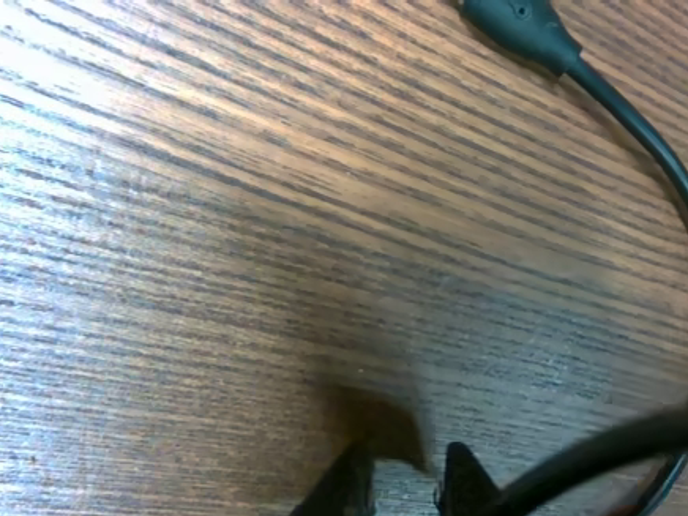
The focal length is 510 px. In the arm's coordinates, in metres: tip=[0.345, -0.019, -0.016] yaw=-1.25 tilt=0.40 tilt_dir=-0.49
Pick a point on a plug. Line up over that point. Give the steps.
Plug: at (519, 24)
Spot straight below the gripper: (399, 452)
Gap right in the picture ~ 0.021 m
Gap up in the picture ~ 0.078 m
Picture right, in the arm's axes = (cos(yaw), sin(yaw)) = (cos(-1.25), sin(-1.25)) = (0.315, -0.949)
Picture up, in the arm's axes = (-sin(yaw), cos(yaw)) = (0.949, 0.315)
Move = gap right * picture right + gap up * picture up = 0.021 * (0.315, -0.949) + 0.078 * (0.949, 0.315) = (0.081, 0.005) m
Target = tip + move = (0.345, -0.019) + (0.081, 0.005) = (0.426, -0.014) m
Distance to move = sqrt(0.081**2 + 0.005**2) = 0.081 m
Lined up already (within 0.02 m)? 0.081 >= 0.02, so no
